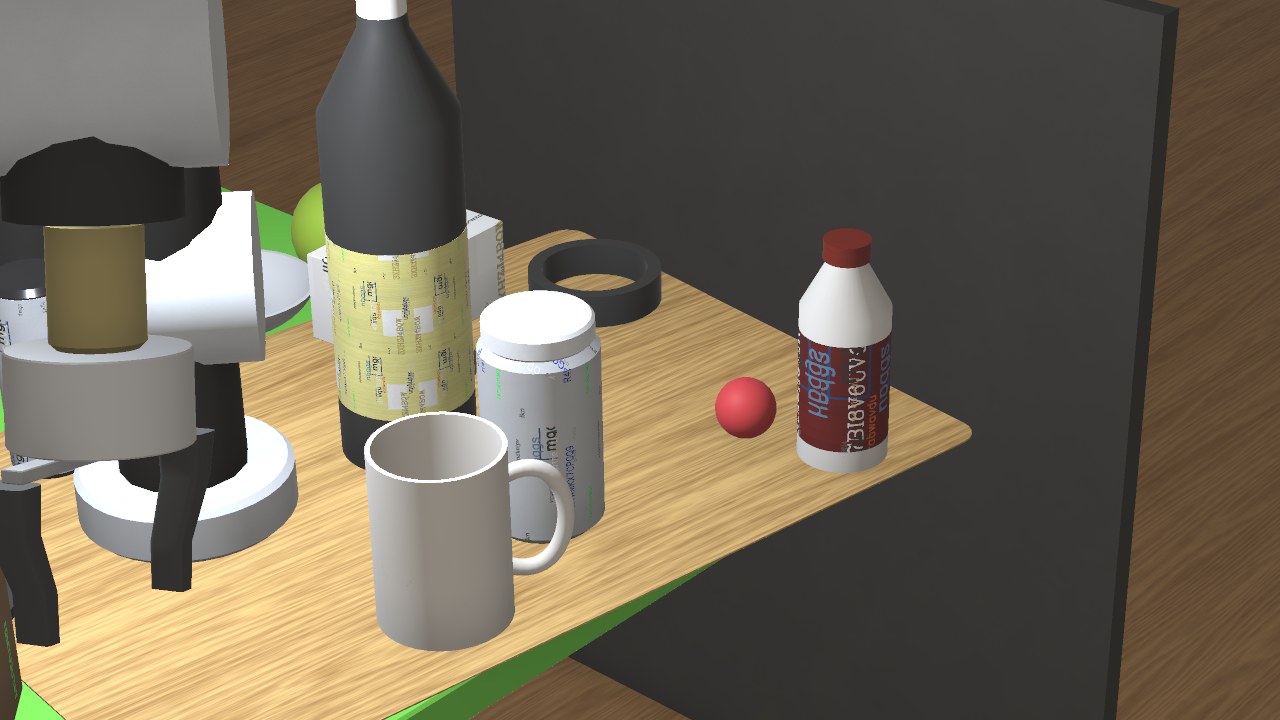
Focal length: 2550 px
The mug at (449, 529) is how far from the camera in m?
1.41
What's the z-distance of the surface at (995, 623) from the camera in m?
2.09
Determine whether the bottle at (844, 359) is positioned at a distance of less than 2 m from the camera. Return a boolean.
true
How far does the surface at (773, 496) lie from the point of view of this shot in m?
1.59
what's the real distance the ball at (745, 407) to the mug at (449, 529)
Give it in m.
0.29
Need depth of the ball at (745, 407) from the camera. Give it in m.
1.63
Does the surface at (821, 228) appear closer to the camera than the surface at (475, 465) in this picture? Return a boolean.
false
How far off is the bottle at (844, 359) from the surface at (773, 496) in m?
0.10
